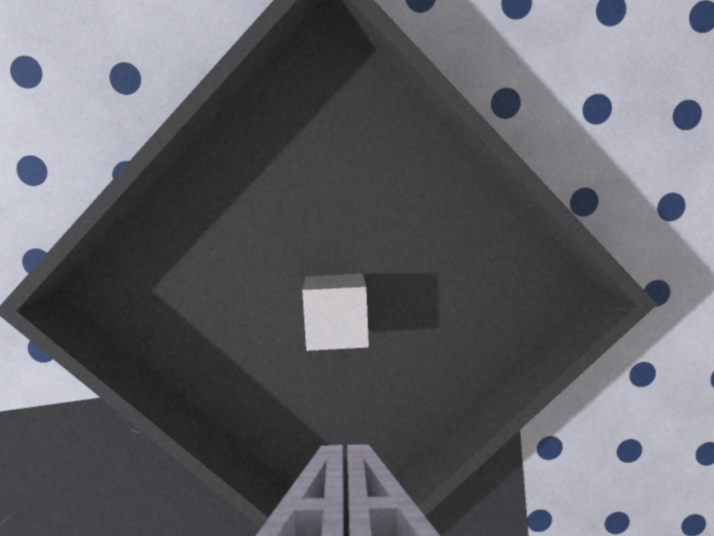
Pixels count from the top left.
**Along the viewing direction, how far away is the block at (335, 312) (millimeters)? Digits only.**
240

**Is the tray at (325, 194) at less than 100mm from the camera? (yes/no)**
No

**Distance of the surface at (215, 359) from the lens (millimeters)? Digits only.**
271

